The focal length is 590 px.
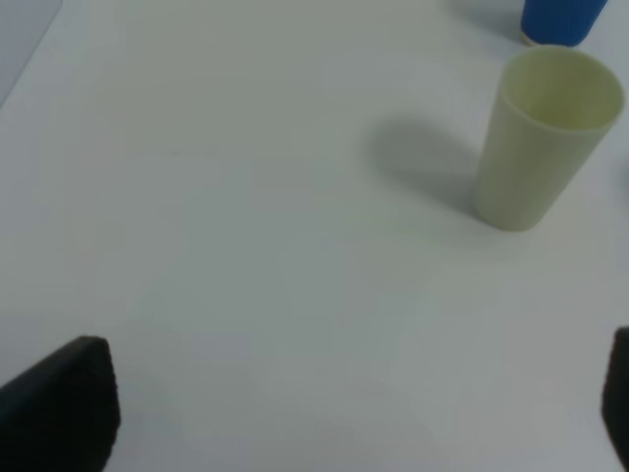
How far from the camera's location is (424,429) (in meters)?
0.33

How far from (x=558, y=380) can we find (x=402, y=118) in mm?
234

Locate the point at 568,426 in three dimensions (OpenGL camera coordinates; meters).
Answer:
(0.137, -0.103, -0.332)

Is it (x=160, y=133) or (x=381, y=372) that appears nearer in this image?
(x=381, y=372)

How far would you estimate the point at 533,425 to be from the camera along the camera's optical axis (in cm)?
33.1

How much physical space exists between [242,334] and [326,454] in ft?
0.28

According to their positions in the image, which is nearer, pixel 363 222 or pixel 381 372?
pixel 381 372

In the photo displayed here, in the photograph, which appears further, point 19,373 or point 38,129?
point 38,129

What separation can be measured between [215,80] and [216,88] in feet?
0.04

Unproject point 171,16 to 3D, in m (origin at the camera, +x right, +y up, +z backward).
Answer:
(-0.137, 0.206, -0.555)

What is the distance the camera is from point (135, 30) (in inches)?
21.22

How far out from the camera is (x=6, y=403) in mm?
92

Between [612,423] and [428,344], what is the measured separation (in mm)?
239

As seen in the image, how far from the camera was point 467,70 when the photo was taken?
0.52m

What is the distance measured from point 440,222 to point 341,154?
0.09m

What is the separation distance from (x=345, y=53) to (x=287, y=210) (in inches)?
7.43

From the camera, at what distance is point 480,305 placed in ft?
1.24

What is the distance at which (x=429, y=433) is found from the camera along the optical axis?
0.33 metres

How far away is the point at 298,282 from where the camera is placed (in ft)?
1.25

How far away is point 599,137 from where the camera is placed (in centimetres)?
32.3

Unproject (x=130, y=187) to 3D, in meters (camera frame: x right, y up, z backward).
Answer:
(-0.135, 0.037, -0.425)
